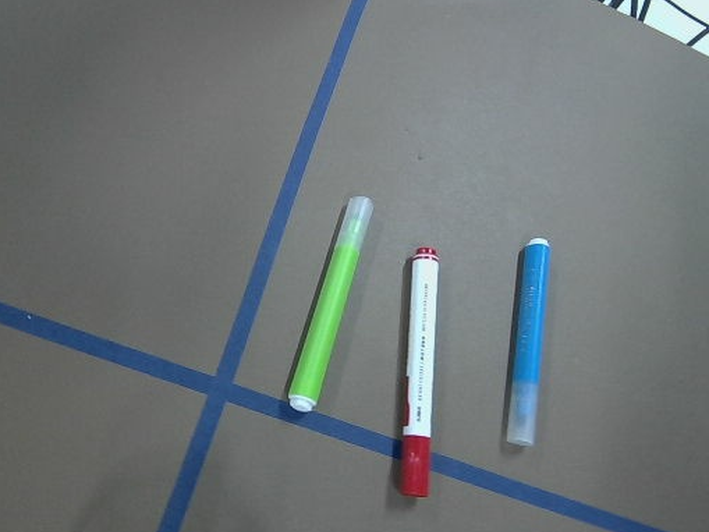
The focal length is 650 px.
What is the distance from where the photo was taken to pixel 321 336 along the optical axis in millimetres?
357

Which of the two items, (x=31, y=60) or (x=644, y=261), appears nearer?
(x=31, y=60)

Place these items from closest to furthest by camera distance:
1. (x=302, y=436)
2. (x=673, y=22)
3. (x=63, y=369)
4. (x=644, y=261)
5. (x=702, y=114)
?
(x=63, y=369)
(x=302, y=436)
(x=644, y=261)
(x=702, y=114)
(x=673, y=22)

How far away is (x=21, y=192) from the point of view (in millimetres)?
348

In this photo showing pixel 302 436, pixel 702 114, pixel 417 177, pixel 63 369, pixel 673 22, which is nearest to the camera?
pixel 63 369

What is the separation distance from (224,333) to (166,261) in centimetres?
5.2

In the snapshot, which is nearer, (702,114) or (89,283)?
(89,283)

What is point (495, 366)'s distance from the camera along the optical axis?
39.5cm

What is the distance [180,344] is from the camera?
1.132 feet

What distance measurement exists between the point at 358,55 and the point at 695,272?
0.286 metres

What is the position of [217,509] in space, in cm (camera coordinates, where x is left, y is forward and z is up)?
(6.8, 32.3, -12.1)

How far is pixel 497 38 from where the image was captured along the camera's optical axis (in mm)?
488

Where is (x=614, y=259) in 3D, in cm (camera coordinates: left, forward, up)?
(-18.0, 44.8, 0.4)

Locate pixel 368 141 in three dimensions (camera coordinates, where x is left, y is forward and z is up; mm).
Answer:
(-9, 424, 82)

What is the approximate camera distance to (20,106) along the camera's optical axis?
364 millimetres

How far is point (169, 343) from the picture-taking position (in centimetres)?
34.4

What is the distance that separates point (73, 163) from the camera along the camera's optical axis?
36.2 centimetres

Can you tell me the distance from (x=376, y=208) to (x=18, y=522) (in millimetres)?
255

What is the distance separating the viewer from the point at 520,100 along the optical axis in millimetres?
474

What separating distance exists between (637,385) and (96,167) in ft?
1.176

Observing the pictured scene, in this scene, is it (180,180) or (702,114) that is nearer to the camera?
(180,180)

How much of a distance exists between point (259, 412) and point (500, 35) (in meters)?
0.333

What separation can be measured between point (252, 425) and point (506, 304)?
0.176 metres
